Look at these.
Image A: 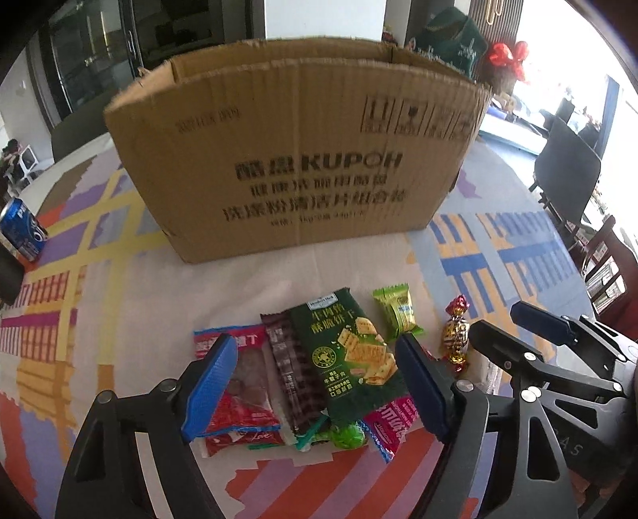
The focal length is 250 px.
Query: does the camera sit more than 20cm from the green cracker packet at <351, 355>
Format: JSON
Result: {"value": false}
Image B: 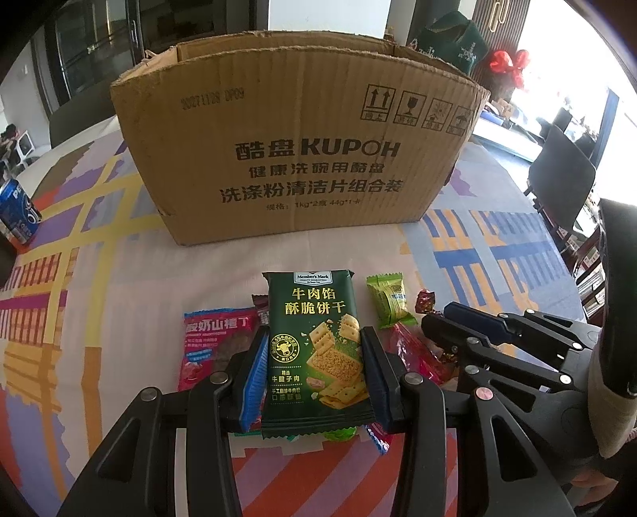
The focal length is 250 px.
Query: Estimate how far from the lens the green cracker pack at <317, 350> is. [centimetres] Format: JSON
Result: {"value_cm": 10.8}
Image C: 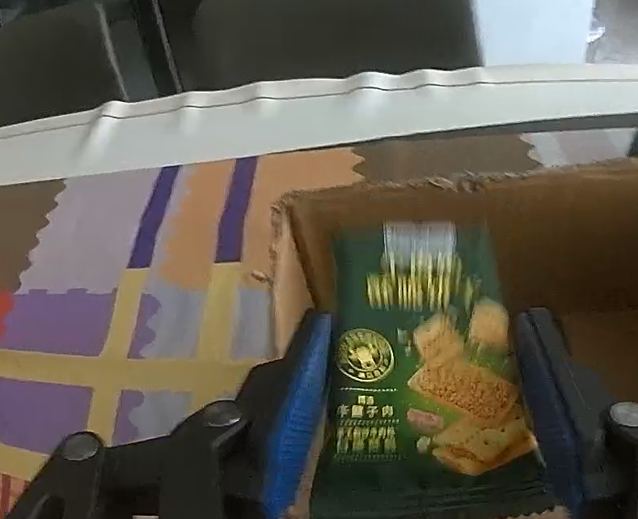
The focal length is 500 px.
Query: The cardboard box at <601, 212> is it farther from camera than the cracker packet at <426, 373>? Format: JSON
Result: {"value": true}
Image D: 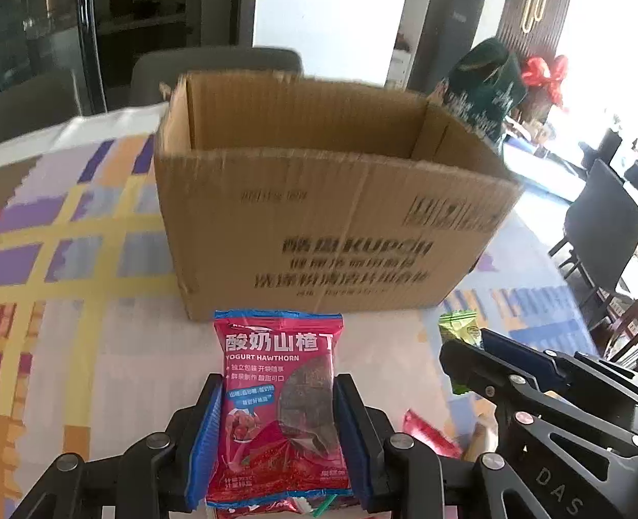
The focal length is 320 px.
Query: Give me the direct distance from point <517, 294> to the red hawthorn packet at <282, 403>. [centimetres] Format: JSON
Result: {"value_cm": 35.1}
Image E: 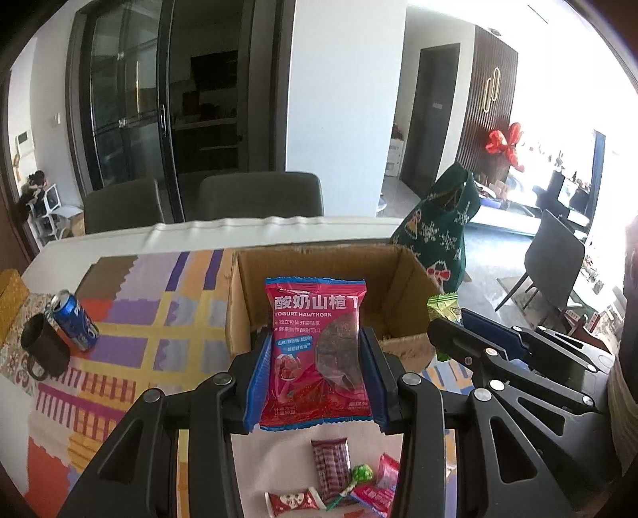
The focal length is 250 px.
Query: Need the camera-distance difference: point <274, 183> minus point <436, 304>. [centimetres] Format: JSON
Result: {"value_cm": 52.9}
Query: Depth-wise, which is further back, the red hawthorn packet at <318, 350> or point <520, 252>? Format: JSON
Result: {"value": "point <520, 252>"}
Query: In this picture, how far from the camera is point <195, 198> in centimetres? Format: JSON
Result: {"value_cm": 234.3}
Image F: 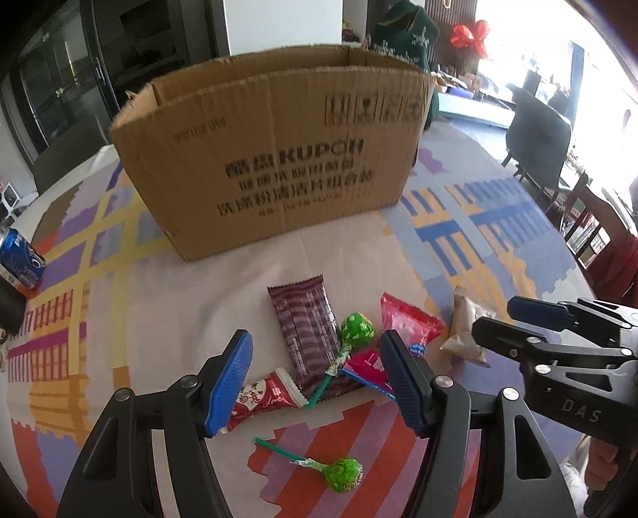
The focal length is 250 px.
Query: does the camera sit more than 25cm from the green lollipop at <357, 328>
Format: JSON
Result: {"value": false}
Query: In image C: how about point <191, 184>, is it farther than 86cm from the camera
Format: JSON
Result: {"value": false}
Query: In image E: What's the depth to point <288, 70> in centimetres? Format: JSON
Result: {"value_cm": 92.7}
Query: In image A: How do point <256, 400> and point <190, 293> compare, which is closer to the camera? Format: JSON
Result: {"value": "point <256, 400>"}
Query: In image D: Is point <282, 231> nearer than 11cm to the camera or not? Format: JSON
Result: {"value": false}
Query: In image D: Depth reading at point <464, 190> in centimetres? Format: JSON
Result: {"value_cm": 17.3}
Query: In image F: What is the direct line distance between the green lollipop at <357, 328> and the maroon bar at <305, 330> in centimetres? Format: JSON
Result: {"value_cm": 3.9}
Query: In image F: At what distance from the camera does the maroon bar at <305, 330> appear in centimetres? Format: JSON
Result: {"value_cm": 17.7}
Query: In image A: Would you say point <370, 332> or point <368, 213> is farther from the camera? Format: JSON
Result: {"value": "point <368, 213>"}
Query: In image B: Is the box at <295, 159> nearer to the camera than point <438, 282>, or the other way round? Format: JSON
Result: {"value": "box at <295, 159>"}
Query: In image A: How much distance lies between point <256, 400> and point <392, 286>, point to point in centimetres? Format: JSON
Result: {"value_cm": 12.8}
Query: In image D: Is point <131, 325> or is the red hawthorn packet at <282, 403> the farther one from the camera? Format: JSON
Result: {"value": "point <131, 325>"}
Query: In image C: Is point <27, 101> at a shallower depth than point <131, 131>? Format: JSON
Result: {"value": false}
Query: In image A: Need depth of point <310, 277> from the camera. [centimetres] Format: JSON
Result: {"value_cm": 19.6}
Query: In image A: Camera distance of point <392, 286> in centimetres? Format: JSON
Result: {"value_cm": 18.5}
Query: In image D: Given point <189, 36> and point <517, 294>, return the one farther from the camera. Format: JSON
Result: {"value": "point <189, 36>"}
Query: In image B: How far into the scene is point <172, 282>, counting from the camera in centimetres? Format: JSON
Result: {"value_cm": 17.6}
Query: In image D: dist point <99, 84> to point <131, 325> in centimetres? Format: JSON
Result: {"value_cm": 150.3}
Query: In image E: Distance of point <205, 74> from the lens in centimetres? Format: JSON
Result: {"value_cm": 230.3}
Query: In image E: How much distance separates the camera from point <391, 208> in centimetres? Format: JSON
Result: {"value_cm": 253.3}
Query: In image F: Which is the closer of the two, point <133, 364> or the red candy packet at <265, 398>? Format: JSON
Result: {"value": "red candy packet at <265, 398>"}
